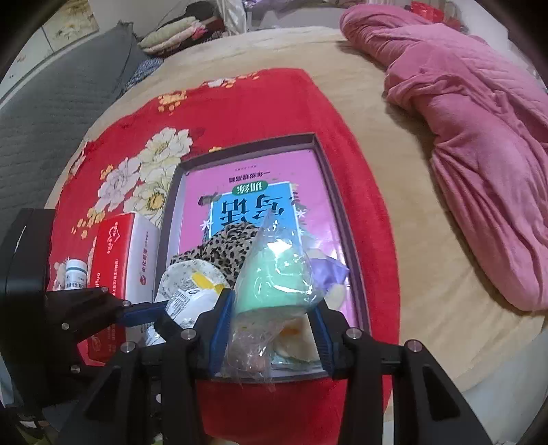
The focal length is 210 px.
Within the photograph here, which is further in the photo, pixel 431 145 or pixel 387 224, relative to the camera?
pixel 431 145

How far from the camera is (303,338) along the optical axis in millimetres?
149

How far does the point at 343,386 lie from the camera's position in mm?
164

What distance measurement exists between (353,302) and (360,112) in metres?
0.380

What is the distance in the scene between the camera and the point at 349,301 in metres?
0.202

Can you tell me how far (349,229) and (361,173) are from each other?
0.365 feet

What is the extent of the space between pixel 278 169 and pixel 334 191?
0.301ft

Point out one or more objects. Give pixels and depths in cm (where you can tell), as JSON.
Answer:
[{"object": "green sponge", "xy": [277, 270], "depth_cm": 10.0}, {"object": "rumpled pink quilt", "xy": [480, 130]}]

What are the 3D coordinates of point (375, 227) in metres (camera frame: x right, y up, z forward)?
(0.121, 0.014, 0.225)

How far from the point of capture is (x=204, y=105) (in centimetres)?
42.6

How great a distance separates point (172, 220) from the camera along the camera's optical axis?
27.8 centimetres

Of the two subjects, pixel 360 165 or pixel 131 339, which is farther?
pixel 360 165

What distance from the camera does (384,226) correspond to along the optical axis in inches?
8.78

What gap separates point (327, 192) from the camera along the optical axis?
0.862ft

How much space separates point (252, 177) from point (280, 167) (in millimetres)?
44

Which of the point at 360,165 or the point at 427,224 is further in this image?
the point at 360,165

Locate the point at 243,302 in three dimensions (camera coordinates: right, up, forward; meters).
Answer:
(-0.015, -0.033, 0.104)

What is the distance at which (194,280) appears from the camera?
6.89 inches
